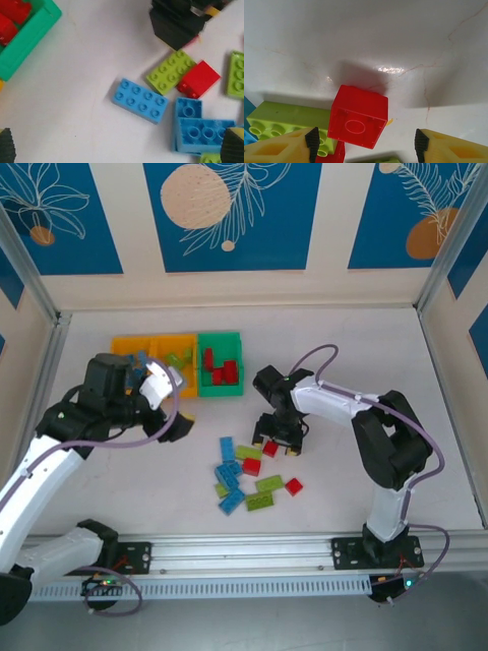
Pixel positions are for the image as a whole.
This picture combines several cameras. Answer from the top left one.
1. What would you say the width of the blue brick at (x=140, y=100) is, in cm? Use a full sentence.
The breadth of the blue brick at (x=140, y=100) is about 3.4 cm.
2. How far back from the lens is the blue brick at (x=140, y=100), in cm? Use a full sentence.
Measured from the camera, the blue brick at (x=140, y=100) is 32.8 cm away.
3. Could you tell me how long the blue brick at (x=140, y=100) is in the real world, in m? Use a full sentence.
Tip to tip, the blue brick at (x=140, y=100) measures about 0.065 m.
